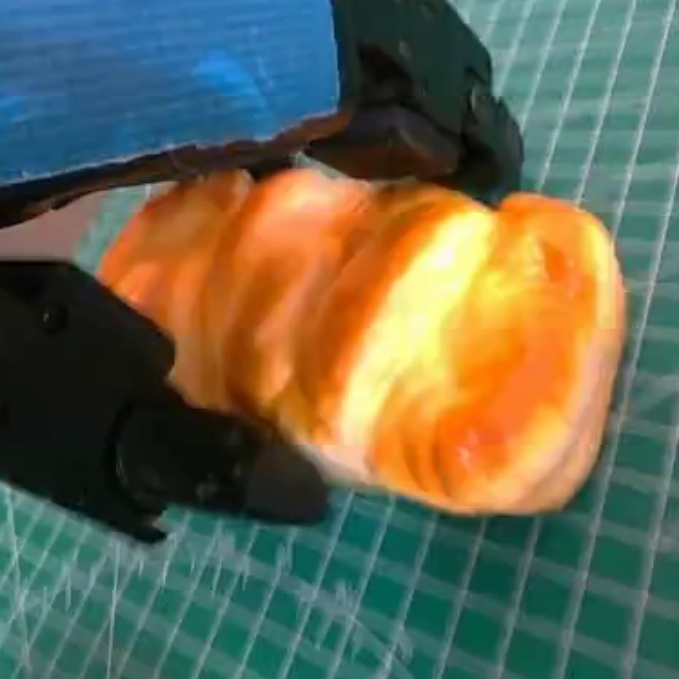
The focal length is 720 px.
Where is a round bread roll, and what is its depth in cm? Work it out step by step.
Position in the image: (427, 334)
Edge pixels: (342, 479), (375, 185)
Size in the image = √((375 − 342)² + (479 − 185)²) = 296 px
Physical size ≈ 5.4 cm
Depth = focal length × physical size / size in the image = 720 × 5.4 / 296 = 13.1 cm
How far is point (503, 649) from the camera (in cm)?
12.1
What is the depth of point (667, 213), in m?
0.15
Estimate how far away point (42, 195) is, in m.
0.06
